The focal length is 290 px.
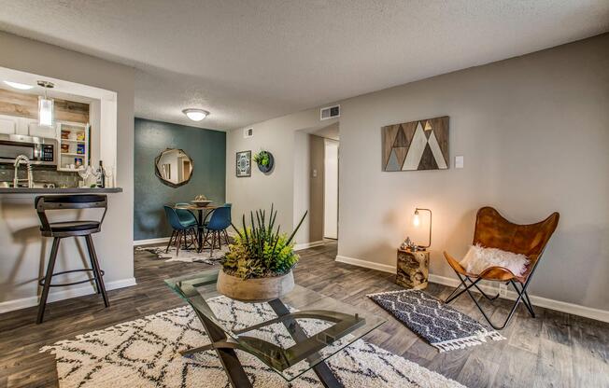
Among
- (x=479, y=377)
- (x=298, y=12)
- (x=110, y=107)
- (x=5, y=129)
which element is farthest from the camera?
(x=5, y=129)

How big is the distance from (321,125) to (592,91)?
318 cm

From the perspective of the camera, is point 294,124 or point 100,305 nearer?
point 100,305

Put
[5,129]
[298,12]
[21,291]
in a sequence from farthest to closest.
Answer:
[5,129]
[21,291]
[298,12]

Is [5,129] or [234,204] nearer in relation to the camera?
[5,129]

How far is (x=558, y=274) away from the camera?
8.68 feet

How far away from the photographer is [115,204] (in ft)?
10.0

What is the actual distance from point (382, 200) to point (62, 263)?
3590mm

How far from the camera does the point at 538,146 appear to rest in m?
2.74

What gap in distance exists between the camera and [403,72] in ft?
10.7

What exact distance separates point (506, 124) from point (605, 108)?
69 cm

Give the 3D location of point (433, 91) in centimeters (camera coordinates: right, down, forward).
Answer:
(152, -120, 341)

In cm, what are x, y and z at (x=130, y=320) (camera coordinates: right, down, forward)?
(-140, 101, 232)

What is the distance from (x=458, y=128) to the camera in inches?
127

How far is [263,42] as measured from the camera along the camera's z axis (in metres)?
2.63

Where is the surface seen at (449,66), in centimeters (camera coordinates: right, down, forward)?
(156, -137, 311)

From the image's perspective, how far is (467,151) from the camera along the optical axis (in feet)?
10.4

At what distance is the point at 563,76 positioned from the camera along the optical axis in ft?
8.62

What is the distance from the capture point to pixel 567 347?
1.99 m

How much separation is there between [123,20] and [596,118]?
13.1ft

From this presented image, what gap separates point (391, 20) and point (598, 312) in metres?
2.98

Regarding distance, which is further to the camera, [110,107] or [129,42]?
[110,107]

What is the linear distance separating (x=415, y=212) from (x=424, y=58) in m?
1.67
